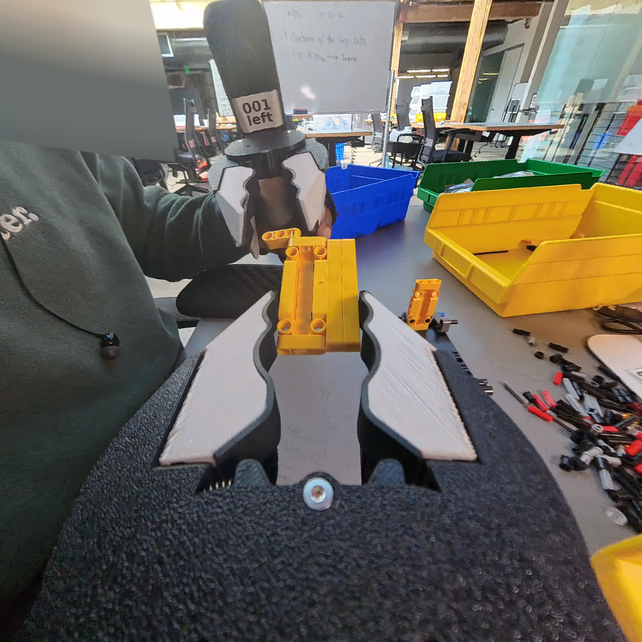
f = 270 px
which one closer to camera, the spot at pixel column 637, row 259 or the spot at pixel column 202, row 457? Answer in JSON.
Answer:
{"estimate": "spot at pixel column 202, row 457"}
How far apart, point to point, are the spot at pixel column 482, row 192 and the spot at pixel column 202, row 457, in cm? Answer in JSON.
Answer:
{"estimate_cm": 52.6}
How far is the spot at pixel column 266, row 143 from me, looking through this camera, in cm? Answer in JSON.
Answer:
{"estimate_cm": 23.5}
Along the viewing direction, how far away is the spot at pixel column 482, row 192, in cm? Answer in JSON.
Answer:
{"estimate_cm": 43.3}
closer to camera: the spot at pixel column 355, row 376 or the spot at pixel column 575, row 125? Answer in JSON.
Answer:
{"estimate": "spot at pixel column 355, row 376"}
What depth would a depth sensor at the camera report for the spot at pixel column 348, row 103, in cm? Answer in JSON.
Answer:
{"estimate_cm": 208.8}
